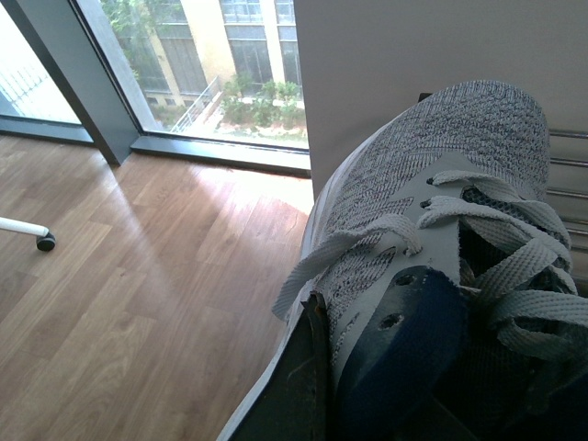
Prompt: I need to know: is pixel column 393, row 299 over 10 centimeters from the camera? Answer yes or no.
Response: no

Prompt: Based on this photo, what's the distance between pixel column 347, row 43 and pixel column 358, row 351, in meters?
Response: 0.523 meters

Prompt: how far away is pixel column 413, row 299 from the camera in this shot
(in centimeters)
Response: 6.8 centimeters

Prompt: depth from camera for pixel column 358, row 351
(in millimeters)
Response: 70 millimeters

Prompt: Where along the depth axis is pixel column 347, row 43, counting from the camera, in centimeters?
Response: 50.9 centimeters

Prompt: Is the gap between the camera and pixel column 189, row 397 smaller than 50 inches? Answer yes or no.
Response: yes

